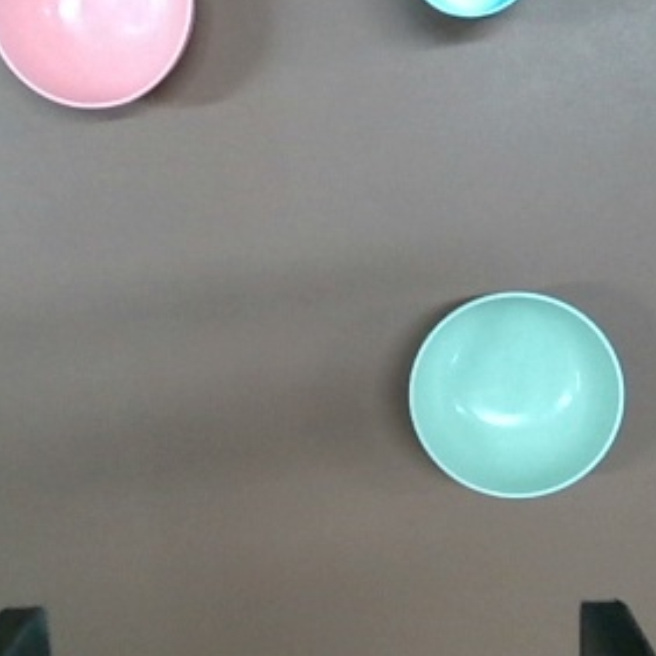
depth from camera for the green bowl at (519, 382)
24.3 inches

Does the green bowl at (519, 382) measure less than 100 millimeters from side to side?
no

